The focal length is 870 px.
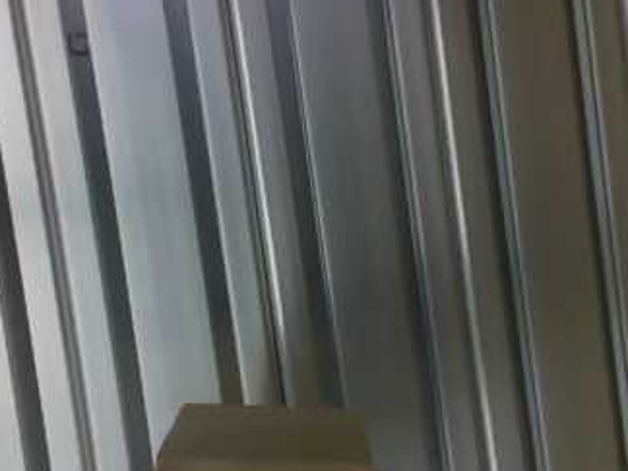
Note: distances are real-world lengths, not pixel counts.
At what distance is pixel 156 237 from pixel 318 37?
10.2 centimetres

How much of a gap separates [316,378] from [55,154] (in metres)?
0.136

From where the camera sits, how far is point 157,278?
34.3cm

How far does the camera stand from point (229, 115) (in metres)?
0.344

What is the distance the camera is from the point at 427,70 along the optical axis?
35.3 cm

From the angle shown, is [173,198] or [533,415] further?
[533,415]

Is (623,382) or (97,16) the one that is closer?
(97,16)

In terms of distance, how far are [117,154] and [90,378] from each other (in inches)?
3.51

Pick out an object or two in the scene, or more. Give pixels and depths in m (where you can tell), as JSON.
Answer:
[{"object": "small tan block", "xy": [260, 450]}, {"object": "ribbed metal table", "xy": [37, 196], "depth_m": 0.336}]

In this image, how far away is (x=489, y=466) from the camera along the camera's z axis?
0.363 m

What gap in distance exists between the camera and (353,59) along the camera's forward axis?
0.350m

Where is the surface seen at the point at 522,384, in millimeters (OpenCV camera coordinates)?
(86, 61, 364)

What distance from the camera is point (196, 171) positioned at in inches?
13.52

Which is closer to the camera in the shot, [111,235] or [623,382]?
[111,235]

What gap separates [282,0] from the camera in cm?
34.5

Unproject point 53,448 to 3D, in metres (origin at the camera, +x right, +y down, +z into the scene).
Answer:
(-0.103, 0.084, 0.340)

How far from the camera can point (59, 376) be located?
34.0 centimetres

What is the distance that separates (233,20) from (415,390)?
16.5 centimetres
